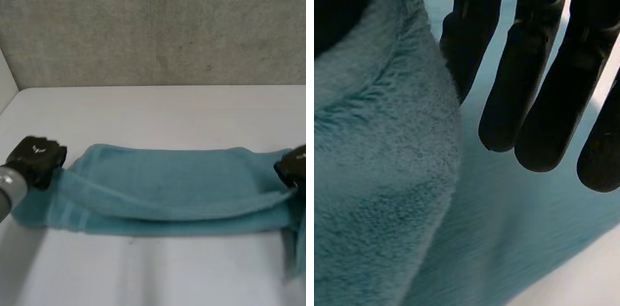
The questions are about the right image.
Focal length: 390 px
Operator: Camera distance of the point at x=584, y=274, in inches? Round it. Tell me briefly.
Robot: The point at x=584, y=274 appears at a camera distance of 10 inches.
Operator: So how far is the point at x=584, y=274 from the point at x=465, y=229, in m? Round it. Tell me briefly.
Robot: The 3D distance between the point at x=584, y=274 and the point at x=465, y=229 comes to 0.09 metres.
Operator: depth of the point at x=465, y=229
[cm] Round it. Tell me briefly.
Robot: The z-distance from the camera to the point at x=465, y=229 is 23 centimetres.
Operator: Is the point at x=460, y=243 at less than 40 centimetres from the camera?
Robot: yes
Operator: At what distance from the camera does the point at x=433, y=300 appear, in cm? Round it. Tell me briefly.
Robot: From the lens, the point at x=433, y=300 is about 20 centimetres away.
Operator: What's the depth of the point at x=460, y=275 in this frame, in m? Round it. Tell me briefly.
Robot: From the lens, the point at x=460, y=275 is about 0.21 metres away.
